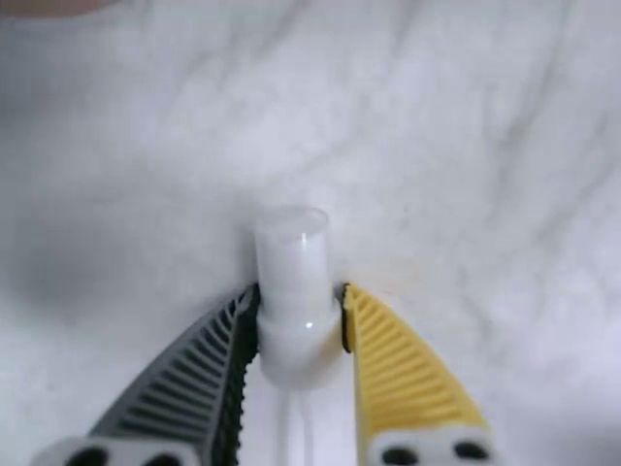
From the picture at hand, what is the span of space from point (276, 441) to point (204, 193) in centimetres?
9.8

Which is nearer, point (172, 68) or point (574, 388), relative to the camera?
point (172, 68)

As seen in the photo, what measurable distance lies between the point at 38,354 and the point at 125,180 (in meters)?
0.072

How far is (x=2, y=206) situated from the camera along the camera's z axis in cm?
12.5

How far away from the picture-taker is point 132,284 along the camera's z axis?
13.9 cm

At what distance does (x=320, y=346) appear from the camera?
119 millimetres

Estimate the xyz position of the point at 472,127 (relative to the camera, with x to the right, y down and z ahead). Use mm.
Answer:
(46, -31, 126)

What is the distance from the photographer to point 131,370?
0.497 feet

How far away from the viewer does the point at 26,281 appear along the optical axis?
5.40 inches

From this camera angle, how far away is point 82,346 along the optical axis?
0.482 ft

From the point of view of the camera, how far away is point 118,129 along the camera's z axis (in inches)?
4.66

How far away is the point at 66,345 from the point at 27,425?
0.131ft

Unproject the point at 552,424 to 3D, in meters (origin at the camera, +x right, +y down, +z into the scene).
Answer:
(0.093, 0.074, 0.170)

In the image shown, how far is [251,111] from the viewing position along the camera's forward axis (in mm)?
122

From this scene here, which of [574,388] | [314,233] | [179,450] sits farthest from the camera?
[574,388]

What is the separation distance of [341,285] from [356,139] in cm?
4.9

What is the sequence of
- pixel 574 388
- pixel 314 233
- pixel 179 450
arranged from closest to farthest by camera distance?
pixel 179 450 < pixel 314 233 < pixel 574 388

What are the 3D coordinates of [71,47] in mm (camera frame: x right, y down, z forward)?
(-60, -47, 110)

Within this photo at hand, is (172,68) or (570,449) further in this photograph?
(570,449)

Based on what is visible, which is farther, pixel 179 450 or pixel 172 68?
pixel 172 68

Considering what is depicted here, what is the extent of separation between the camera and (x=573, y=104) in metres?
0.123

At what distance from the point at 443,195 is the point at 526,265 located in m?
0.038

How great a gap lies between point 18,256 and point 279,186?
0.082 meters
